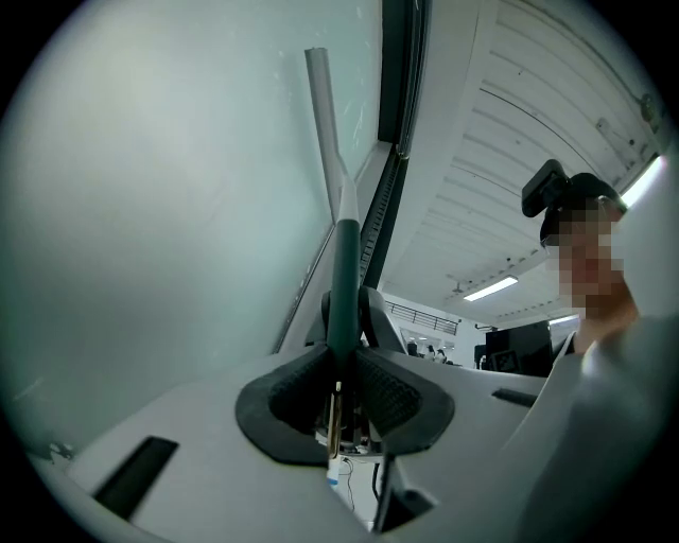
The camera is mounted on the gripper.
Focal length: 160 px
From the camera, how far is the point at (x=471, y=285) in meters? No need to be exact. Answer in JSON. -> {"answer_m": 2.5}
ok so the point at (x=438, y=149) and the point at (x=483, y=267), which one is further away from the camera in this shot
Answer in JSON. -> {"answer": "point at (x=483, y=267)"}
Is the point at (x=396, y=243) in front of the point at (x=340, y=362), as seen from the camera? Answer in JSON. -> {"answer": false}
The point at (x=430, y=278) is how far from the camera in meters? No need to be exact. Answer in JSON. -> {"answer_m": 2.9}
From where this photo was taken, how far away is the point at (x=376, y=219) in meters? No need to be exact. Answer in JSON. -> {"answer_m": 0.3}
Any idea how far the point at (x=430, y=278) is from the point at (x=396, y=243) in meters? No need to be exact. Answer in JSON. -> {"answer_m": 1.4}
